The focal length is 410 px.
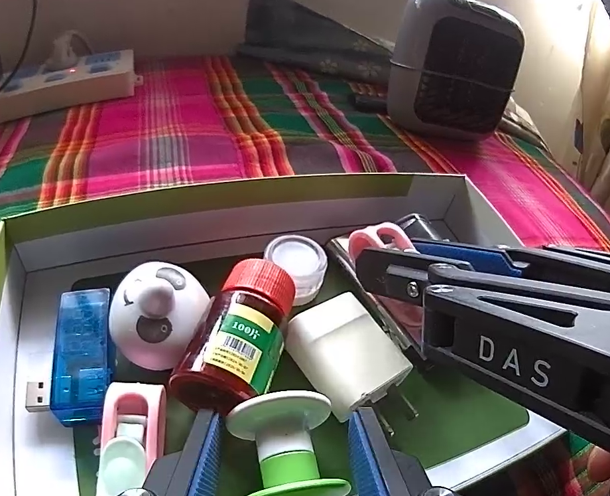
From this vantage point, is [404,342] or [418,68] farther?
[418,68]

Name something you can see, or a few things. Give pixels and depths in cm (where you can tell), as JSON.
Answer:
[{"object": "pink-and-mint clip", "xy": [128, 439], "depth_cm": 10.1}, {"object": "white charger", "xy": [345, 356], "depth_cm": 14.1}, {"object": "red-capped brown bottle", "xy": [242, 336], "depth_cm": 12.7}, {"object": "green-and-white spool", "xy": [288, 450], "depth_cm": 10.7}, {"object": "white round toy", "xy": [155, 313], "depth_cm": 13.9}, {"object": "clear jar", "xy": [295, 262]}]

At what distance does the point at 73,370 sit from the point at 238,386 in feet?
0.200

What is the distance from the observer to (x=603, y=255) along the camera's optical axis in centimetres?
13.3

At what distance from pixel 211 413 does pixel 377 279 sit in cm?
8.4

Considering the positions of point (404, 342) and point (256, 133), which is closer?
point (404, 342)

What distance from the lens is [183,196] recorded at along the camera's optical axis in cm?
17.6

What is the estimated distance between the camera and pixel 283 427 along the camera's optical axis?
4.43 inches

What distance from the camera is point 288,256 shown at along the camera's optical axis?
176mm

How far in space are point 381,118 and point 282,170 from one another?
15.0 cm

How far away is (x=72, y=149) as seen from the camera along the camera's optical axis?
0.247 meters

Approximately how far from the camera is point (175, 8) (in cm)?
37.5

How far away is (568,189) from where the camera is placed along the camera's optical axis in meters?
0.358

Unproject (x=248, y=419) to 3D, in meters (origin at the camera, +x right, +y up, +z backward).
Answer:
(-0.017, -0.050, -0.112)

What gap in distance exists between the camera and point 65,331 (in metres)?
0.131

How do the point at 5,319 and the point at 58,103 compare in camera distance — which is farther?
the point at 58,103

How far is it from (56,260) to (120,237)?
34 mm

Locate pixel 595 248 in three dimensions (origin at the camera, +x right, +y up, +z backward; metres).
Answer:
(0.249, 0.011, -0.288)
